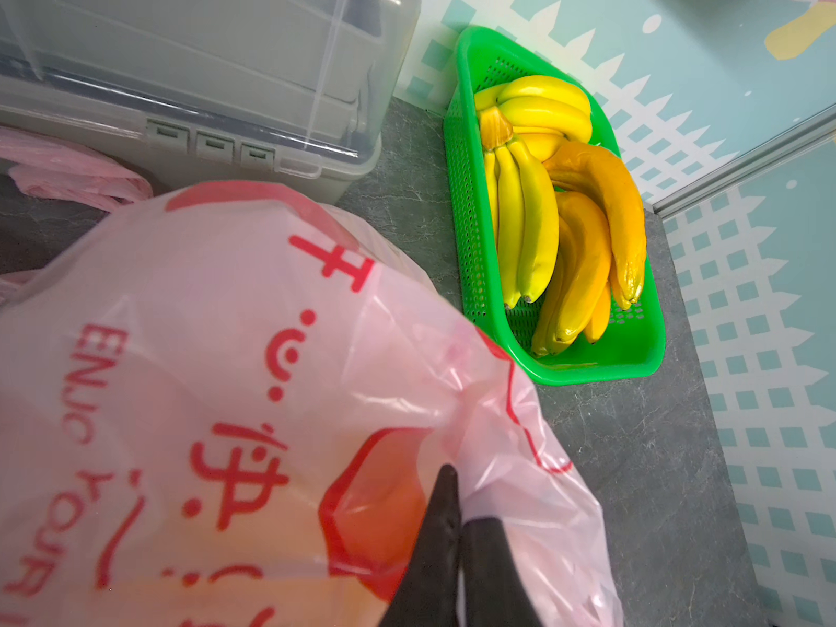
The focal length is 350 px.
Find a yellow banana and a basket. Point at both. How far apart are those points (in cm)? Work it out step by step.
Yellow banana: at (538, 251), depth ≈ 34.3 cm
Basket: at (497, 57), depth ≈ 41.3 cm
Offset in the image plane ≈ 22.6 cm
Depth offset = 41.3 - 34.3 = 7.0 cm
Total distance = √(offset in the image plane² + depth offset²) = √(22.6² + 7.0²) = 23.7 cm
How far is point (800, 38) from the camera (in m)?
0.454
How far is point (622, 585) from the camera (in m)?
0.404
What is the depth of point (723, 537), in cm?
54.6
